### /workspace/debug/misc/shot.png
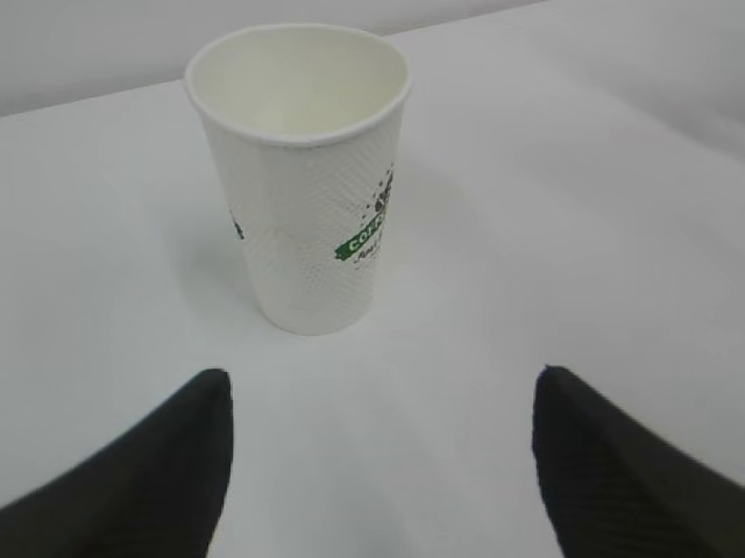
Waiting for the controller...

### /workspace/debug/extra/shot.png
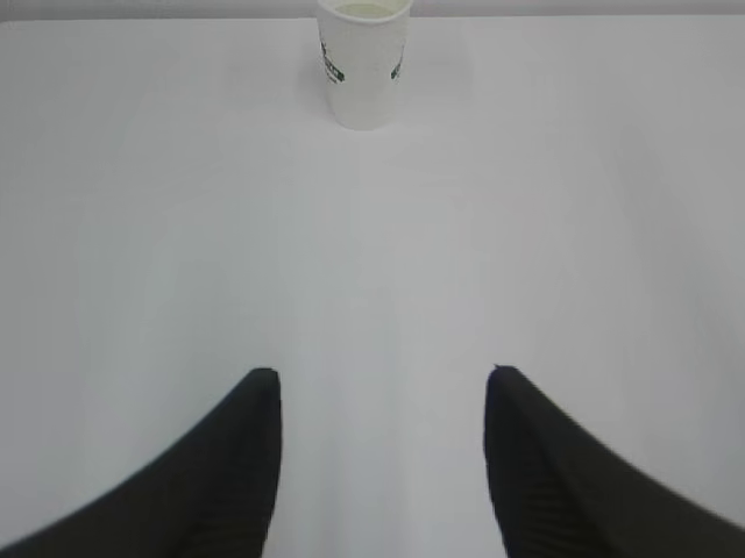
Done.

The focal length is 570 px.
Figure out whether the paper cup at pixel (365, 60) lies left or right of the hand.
Left
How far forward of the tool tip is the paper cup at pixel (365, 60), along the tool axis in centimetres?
37.0 centimeters
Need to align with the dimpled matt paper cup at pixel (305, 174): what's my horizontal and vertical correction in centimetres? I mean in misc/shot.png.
Left by 2.5 centimeters / up by 3.5 centimeters
